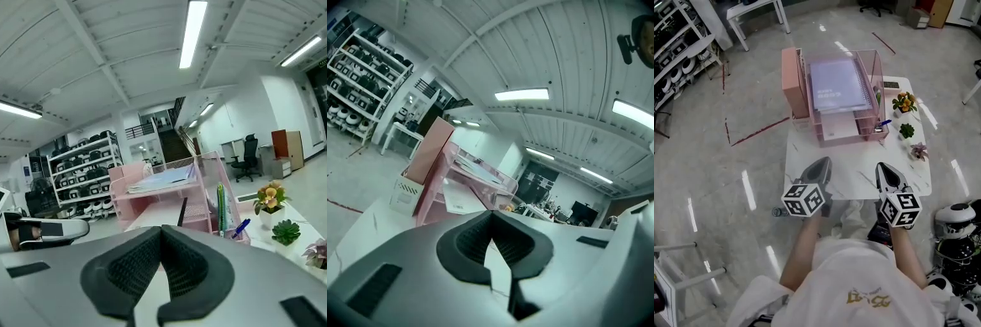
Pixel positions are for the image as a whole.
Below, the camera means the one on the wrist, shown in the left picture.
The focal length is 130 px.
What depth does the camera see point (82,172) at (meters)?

3.01 metres

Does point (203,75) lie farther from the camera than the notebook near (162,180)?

yes

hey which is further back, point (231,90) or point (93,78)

point (231,90)

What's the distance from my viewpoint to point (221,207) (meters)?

0.34 metres

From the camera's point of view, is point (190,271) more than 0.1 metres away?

no

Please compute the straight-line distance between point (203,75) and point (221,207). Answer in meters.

3.28 metres

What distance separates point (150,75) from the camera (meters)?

2.41 metres

